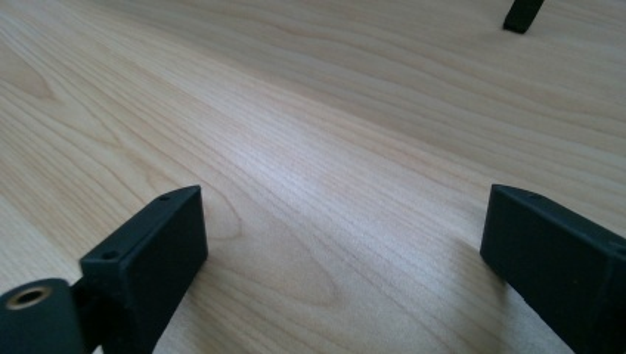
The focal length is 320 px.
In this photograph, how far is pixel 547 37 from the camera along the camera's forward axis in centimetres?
24.2
